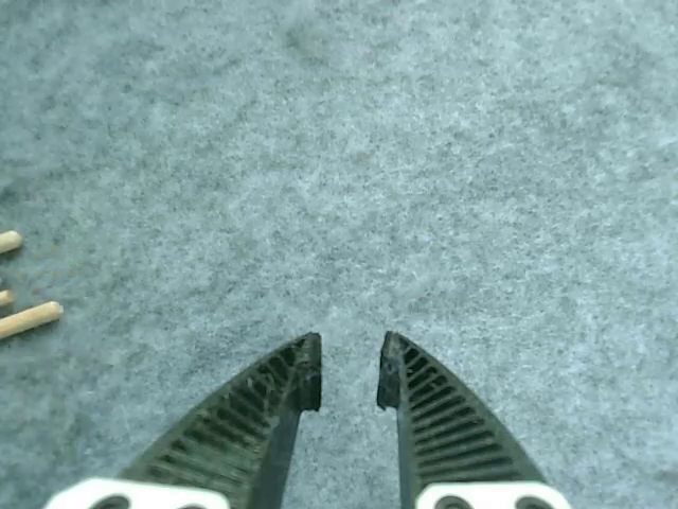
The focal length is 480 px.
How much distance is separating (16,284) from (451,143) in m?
0.147

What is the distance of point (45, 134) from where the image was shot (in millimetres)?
161

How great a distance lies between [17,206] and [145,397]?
0.076 meters

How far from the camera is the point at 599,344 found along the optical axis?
0.149 metres

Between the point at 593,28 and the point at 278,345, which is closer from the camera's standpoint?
the point at 278,345

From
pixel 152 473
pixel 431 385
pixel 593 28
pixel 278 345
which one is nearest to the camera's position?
pixel 152 473

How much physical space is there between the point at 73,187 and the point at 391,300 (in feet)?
0.360

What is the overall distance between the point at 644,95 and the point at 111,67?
7.41 inches

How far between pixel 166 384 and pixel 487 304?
0.100 metres

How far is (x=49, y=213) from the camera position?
0.505 ft

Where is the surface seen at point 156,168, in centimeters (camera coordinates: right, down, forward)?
(-6.5, -2.9, 15.9)

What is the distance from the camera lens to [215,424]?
0.086 m

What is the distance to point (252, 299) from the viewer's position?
14.8cm

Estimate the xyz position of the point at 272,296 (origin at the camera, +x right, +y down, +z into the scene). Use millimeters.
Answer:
(-25, 13, 149)

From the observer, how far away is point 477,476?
0.264ft

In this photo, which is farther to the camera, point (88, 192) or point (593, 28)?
point (593, 28)

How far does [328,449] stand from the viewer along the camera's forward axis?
138 mm

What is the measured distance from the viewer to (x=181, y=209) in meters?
0.155

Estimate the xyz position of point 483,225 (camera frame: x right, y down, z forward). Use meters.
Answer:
(0.043, -0.010, 0.157)

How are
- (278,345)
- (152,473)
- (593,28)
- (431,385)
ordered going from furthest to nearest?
(593,28) > (278,345) > (431,385) > (152,473)

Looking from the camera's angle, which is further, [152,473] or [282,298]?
[282,298]

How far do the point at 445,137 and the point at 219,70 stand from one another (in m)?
0.083

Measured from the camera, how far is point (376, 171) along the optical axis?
0.160m
